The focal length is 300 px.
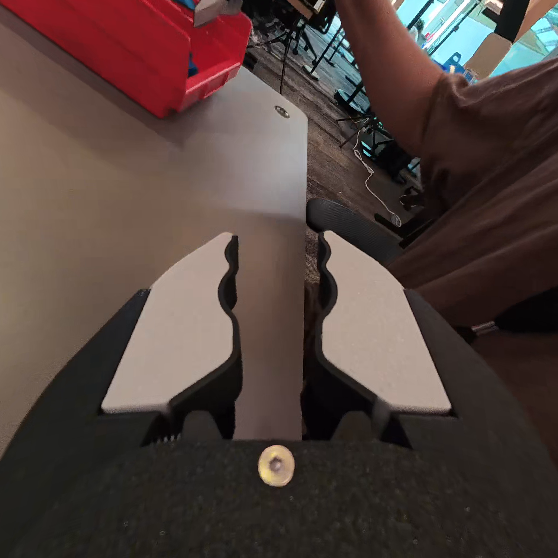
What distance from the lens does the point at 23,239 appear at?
20.1cm

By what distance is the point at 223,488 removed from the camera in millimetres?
49

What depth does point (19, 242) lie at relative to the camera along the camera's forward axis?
19.9 centimetres

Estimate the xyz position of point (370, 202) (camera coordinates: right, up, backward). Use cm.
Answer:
(74.9, 63.4, -238.7)

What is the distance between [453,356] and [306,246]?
1531mm

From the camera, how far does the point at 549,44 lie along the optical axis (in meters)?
3.679

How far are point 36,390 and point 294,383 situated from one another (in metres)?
0.178

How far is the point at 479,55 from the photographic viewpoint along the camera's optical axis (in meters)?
1.928

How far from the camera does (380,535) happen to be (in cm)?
4.5

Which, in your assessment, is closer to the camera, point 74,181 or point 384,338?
point 384,338

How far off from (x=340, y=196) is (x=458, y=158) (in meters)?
1.812

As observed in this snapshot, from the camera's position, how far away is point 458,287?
28.0 cm

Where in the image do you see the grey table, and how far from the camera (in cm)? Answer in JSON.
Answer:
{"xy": [59, 209], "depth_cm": 22.5}

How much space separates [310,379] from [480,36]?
4866 mm

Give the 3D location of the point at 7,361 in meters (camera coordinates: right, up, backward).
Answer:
(-0.147, -0.044, -0.168)

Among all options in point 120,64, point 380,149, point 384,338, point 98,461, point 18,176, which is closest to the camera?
point 98,461

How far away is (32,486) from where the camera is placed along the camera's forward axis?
0.174 feet

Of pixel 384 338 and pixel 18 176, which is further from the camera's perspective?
pixel 18 176

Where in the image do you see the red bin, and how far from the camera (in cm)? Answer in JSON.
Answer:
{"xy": [78, 1], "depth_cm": 26.6}
